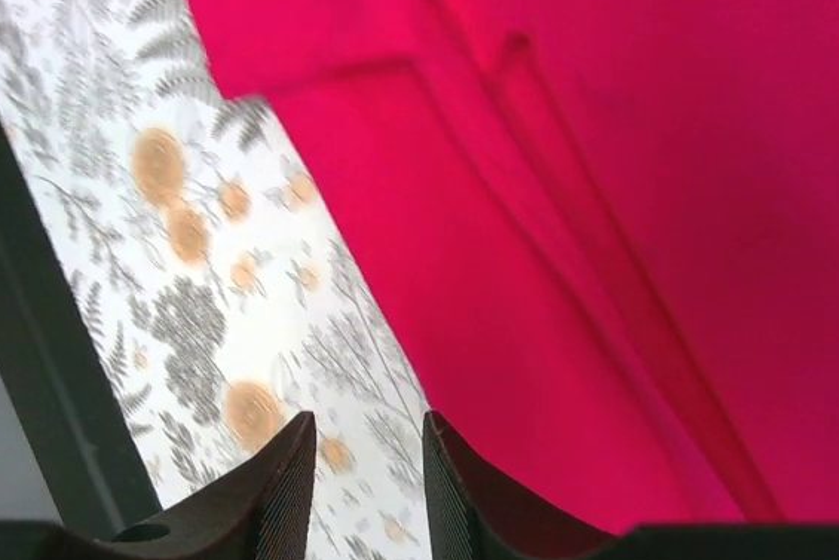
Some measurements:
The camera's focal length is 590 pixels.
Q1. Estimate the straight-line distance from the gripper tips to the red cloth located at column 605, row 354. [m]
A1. 0.115 meters

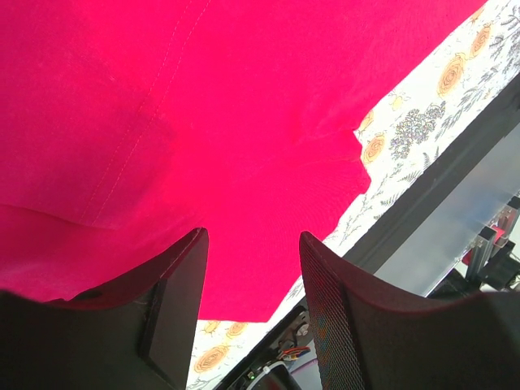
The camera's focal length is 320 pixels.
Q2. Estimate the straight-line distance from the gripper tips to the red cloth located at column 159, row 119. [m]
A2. 0.070 meters

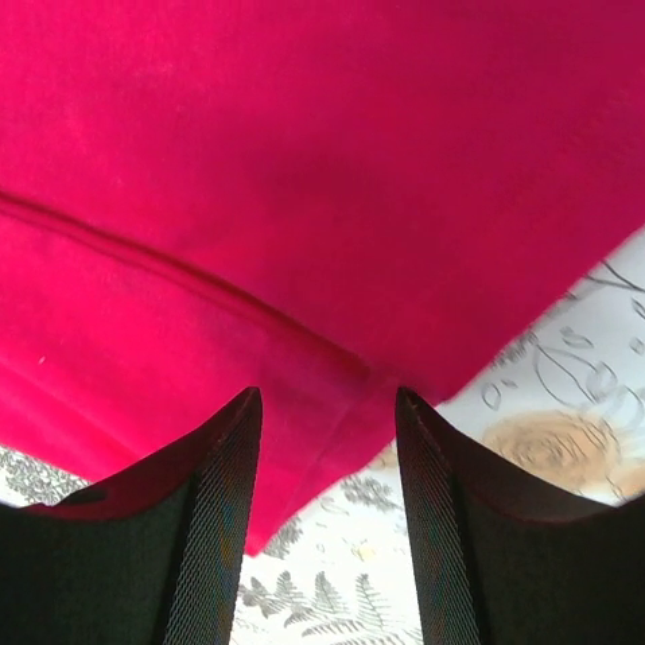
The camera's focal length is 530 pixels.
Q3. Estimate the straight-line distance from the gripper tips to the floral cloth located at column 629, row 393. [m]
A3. 0.082 meters

